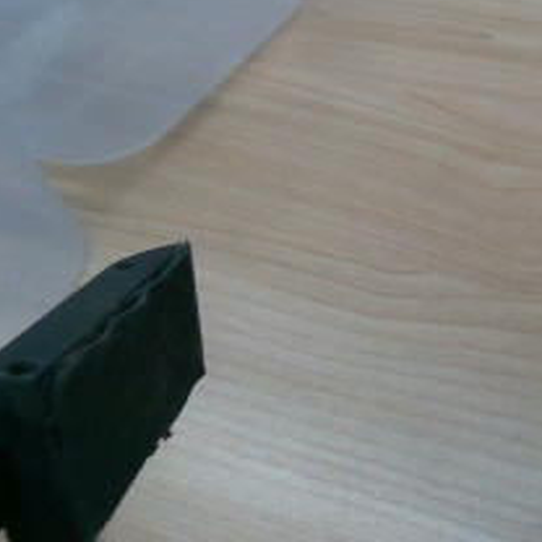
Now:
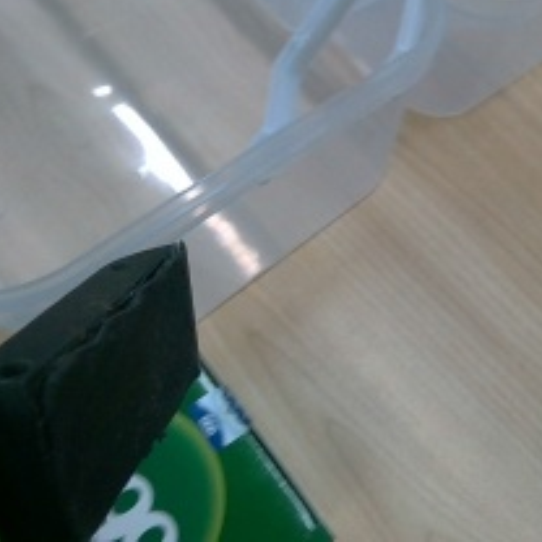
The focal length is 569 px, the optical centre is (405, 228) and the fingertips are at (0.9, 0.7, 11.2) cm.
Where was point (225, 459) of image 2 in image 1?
out of view
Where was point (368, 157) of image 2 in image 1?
[51, 244]
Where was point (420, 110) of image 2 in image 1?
[81, 161]
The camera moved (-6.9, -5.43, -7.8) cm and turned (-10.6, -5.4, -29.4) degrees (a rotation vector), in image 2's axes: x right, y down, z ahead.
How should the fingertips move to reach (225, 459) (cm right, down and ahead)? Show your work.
Match in image 1: out of view, so can't triangulate
Depth ≈ 15.1 cm
Right of the camera = (x - centre x) × depth / focal length = (225 - 405) × 15.1 / 569 = -4.8 cm
Down from the camera = (y - centre y) × depth / focal length = (459 - 228) × 15.1 / 569 = 6.1 cm
Offset = (right, down, depth) - fingertips = (-4.8, 6.1, 15.1) - (0.9, 0.7, 11.2) = (-5.7, 5.4, 3.9) cm
Between the fingers? no
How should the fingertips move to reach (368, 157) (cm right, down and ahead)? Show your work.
Match in image 1: (51, 244)
Lens distortion: small
Without the rotation = (51, 244) rotated by (10.6, 5.4, 29.4) degrees = (170, -18)
Parallax in x = 170 - 368 = -198 px
Pixels from centre = 170 - 405 = -235 px
Depth = (focal length × move right - pixels from centre × move ahead) / parallax = (569 × (-6.9) - (-235) × (-7.8)) / (-198) = (-3926.1 - 1833) / (-198) = -5759.1 / (-198) = 29.1 cm
Right of the camera = (x - centre x) × depth / focal length = (368 - 405) × 29.1 / 569 = -1.9 cm
Down from the camera = (y - centre y) × depth / focal length = (157 - 228) × 29.1 / 569 = -3.6 cm
Offset = (right, down, depth) - fingertips = (-1.9, -3.6, 29.1) - (0.9, 0.7, 11.2) = (-2.8, -4.3, 17.9) cm
Between the fingers? no
